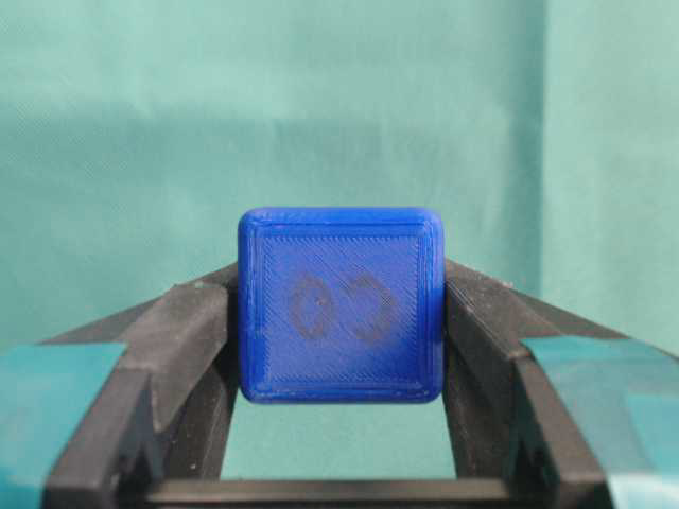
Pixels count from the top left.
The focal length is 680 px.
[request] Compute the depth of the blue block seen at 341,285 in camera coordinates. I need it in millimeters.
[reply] The depth is 130 mm.
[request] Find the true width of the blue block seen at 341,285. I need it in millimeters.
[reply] 39 mm or so.
